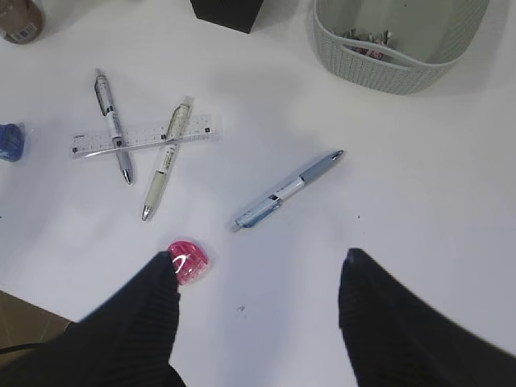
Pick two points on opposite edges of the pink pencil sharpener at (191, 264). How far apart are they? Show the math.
Actual size ≈ 4.0 cm
Edges: (183, 240), (196, 278)
Apparent size = √((196 - 183)² + (278 - 240)²) = 40 px
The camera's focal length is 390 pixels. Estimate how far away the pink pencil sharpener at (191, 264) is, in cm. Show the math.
Depth = focal length × actual size / apparent size = 390 × 4.0 / 40 = 39.0 cm
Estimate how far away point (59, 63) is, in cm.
49.0
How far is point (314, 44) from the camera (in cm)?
46.9
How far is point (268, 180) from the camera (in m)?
0.432
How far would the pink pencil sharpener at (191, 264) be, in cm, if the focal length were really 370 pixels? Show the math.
Depth = focal length × actual size / apparent size = 370 × 4.0 / 40 = 37.0 cm
